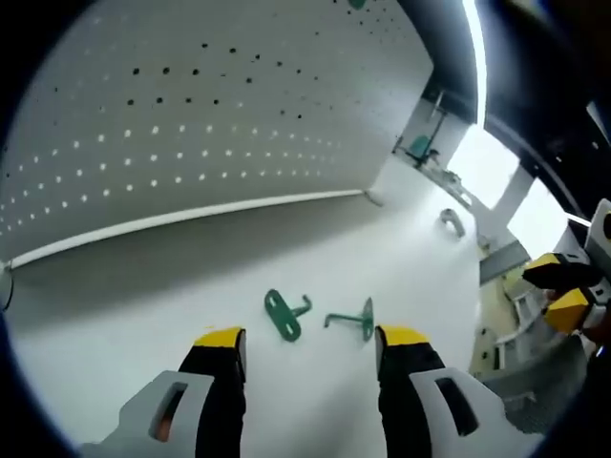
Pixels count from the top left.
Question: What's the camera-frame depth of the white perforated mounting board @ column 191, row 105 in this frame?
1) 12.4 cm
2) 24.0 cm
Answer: 1)

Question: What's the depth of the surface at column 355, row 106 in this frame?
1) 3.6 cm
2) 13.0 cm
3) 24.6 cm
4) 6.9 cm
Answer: 3)

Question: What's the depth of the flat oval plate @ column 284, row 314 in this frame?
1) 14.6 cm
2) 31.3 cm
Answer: 1)

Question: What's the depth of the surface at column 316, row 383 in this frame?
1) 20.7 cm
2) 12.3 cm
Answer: 2)

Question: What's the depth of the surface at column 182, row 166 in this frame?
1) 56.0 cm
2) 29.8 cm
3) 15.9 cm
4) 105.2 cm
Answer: 3)

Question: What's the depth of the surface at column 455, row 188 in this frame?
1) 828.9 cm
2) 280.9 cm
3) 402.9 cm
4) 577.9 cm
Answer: 2)

